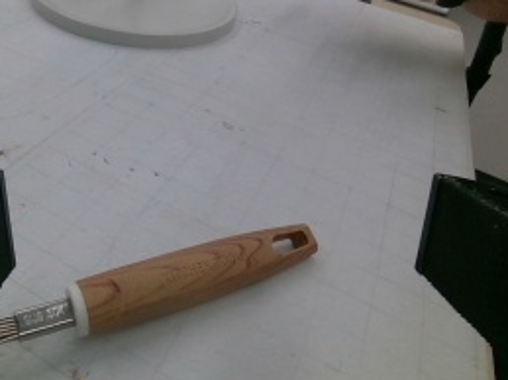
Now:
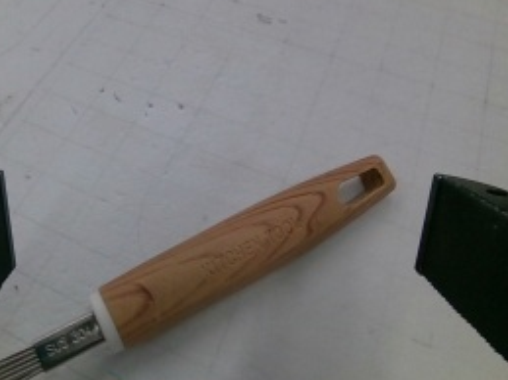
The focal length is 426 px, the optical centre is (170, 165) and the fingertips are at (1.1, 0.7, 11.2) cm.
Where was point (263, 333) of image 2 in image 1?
[205, 345]
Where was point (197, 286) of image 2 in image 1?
[156, 289]
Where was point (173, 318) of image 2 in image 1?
[133, 315]
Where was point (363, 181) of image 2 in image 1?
[293, 242]
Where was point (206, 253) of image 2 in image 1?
[166, 266]
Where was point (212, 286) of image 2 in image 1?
[168, 292]
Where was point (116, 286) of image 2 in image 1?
[91, 279]
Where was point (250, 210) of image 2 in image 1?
[203, 245]
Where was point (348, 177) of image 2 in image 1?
[281, 234]
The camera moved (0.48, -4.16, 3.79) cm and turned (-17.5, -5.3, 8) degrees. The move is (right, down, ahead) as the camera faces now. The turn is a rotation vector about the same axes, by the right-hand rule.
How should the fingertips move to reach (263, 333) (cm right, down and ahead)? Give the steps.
In image 1: (205, 345)
Lens distortion: small
Corrected for the turn = (205, 345) rotated by (17.5, 5.3, -8) degrees = (256, 198)
Disparity in y = 198 - 333 = -135 px
Pixels from centre = 198 - 165 = 33 px
Depth = (focal length * move down - pixels from centre * move ahead) / disparity = (426 * (-4.16) - 33 * 3.79) / (-135) = (-1772.16 - 125.07) / (-135) = -1897.23 / (-135) = 14.1 cm
Right of the camera = (x - centre x) * depth / focal length = (263 - 170) * 14.1 / 426 = 3.1 cm
Down from the camera = (y - centre y) * depth / focal length = (333 - 165) * 14.1 / 426 = 5.6 cm
Offset = (right, down, depth) - fingertips = (3.1, 5.6, 14.1) - (1.1, 0.7, 11.2) = (2.0, 4.9, 2.9) cm
Between the fingers? no
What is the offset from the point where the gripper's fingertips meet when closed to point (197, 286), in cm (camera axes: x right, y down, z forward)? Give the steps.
In image 1: (156, 289)
Lens distortion: small
Corrected for the turn = (156, 289) rotated by (17.5, 5.3, -8) degrees = (203, 154)
Disparity in y = 154 - 286 = -132 px
Pixels from centre = 154 - 165 = -11 px
Depth = (focal length * move down - pixels from centre * move ahead) / disparity = (426 * (-4.16) - (-11) * 3.79) / (-132) = (-1772.16 - (-41.69)) / (-132) = -1730.47 / (-132) = 13.1 cm
Right of the camera = (x - centre x) * depth / focal length = (197 - 170) * 13.1 / 426 = 0.8 cm
Down from the camera = (y - centre y) * depth / focal length = (286 - 165) * 13.1 / 426 = 3.7 cm
Offset = (right, down, depth) - fingertips = (0.8, 3.7, 13.1) - (1.1, 0.7, 11.2) = (-0.3, 3.0, 1.9) cm
Between the fingers? no
